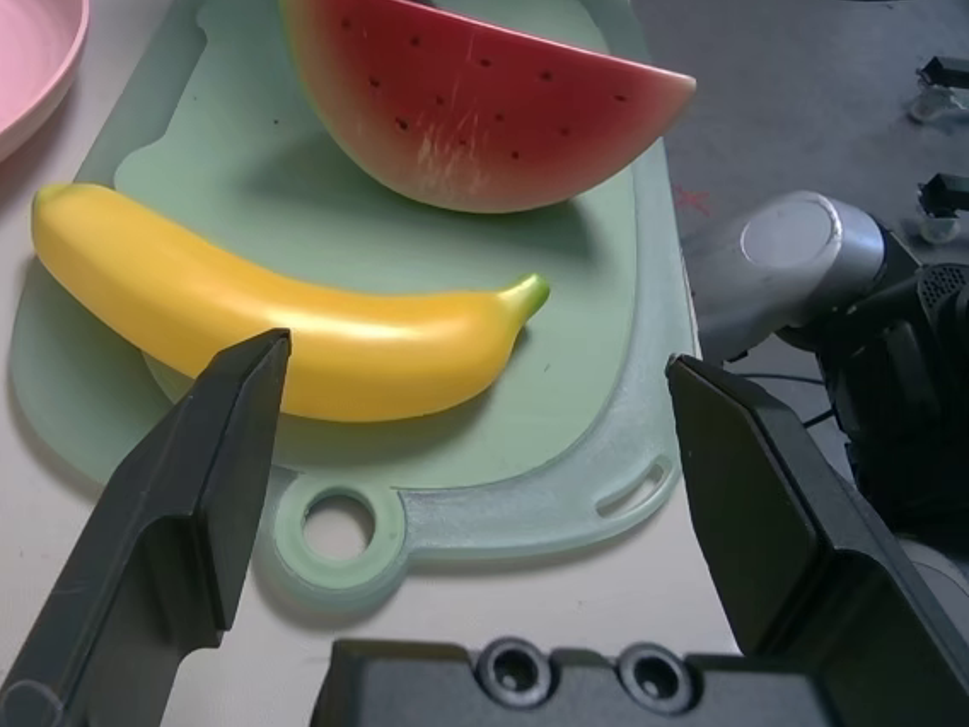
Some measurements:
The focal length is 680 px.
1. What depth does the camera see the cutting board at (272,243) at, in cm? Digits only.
22.7
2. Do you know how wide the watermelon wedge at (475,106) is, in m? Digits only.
0.060
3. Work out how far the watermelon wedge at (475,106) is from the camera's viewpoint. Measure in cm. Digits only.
21.3
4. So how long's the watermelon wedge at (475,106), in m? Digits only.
0.111
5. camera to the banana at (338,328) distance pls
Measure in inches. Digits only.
6.9
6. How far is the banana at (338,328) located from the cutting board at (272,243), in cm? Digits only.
6.7
